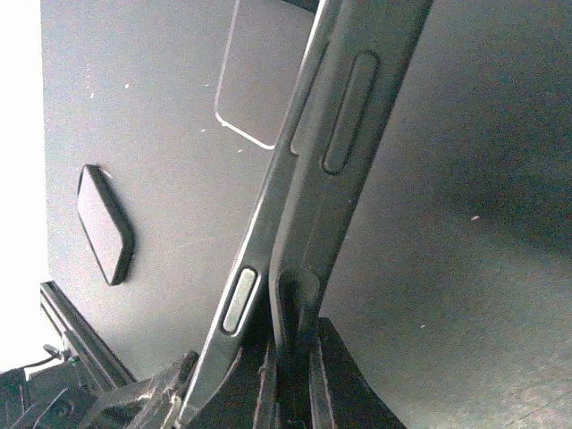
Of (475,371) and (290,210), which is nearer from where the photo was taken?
(290,210)

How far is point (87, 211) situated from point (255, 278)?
43.0cm

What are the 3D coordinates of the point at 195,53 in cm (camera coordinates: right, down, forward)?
(-6.5, -12.1, 25.9)

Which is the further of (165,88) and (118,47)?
(118,47)

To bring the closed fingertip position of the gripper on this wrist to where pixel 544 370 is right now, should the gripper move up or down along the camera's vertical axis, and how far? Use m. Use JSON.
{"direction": "down", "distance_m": 0.020}

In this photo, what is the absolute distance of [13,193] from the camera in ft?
2.097

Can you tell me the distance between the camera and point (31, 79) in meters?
0.618

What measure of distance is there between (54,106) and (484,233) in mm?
645

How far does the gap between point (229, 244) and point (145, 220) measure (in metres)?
0.137

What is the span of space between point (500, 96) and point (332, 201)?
0.101m

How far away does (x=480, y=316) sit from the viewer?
0.436 feet

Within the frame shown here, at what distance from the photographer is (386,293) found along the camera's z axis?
16.1 centimetres

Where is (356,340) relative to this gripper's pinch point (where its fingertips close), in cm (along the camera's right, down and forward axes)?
(3.4, 2.9, 7.9)

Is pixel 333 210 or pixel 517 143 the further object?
pixel 517 143

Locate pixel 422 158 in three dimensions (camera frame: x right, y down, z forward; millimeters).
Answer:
(58, -24, 145)

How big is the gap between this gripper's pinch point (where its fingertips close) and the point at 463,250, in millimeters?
81

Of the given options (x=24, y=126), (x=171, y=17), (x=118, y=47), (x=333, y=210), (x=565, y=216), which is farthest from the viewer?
(x=24, y=126)

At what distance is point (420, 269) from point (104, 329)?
0.439 m

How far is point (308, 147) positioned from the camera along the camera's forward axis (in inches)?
2.37

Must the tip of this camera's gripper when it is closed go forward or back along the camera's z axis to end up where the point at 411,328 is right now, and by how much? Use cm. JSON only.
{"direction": "forward", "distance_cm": 5.7}

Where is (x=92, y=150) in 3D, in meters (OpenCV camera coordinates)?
(-0.240, -0.082, 0.440)

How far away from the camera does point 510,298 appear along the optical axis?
0.411 ft

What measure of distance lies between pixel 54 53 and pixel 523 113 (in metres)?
0.652

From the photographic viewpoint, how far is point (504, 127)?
124mm

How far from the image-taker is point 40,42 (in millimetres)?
599

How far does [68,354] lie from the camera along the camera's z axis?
0.507 metres

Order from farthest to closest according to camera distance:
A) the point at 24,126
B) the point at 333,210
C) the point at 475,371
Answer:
the point at 24,126 > the point at 475,371 > the point at 333,210
